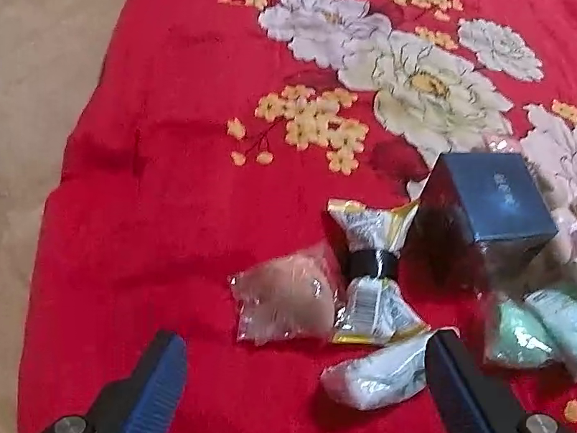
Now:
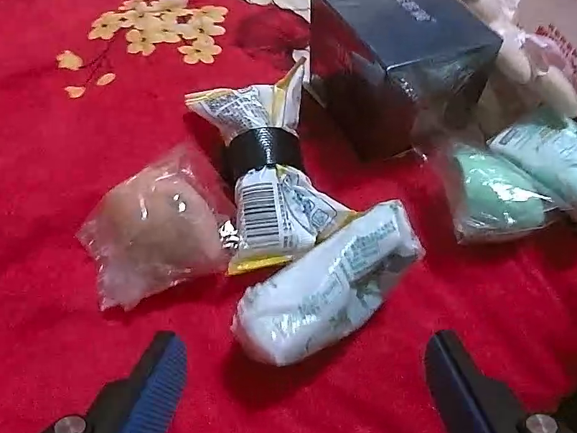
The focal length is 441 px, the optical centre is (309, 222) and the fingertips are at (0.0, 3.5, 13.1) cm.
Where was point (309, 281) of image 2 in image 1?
[391, 365]
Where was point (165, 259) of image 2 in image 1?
[296, 320]
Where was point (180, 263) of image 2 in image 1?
[304, 325]
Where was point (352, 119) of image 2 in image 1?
[439, 253]
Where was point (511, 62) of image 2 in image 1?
[559, 245]
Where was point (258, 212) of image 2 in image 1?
[364, 307]
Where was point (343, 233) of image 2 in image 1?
[417, 339]
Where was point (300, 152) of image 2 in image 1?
[398, 269]
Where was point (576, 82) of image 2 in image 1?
out of view
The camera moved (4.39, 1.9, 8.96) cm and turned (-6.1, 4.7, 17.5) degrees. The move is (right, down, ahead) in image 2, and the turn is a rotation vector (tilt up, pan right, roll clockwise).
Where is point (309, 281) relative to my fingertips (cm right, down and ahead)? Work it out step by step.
In image 1: (391, 365)
Lens distortion: too large to triangulate
Estimated depth ≈ 14.7 cm
Right of the camera = (x − centre x) × depth ÷ focal length = (309 − 309) × 14.7 ÷ 441 = 0.0 cm
Down from the camera = (y − centre y) × depth ÷ focal length = (281 − 222) × 14.7 ÷ 441 = 2.0 cm
Offset = (right, down, depth) − fingertips = (0.0, 2.0, 14.7) − (0.0, 3.5, 13.1) = (0.0, -1.5, 1.6) cm
Between the fingers? no
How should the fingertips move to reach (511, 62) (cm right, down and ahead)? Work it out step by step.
In image 1: (559, 245)
Lens distortion: too large to triangulate
Estimated depth ≈ 20.1 cm
Right of the camera ≈ 10.5 cm
Down from the camera ≈ -8.3 cm
Offset = (right, down, depth) − fingertips = (10.5, -8.3, 20.1) − (0.0, 3.5, 13.1) = (10.5, -11.8, 7.0) cm
Between the fingers? no
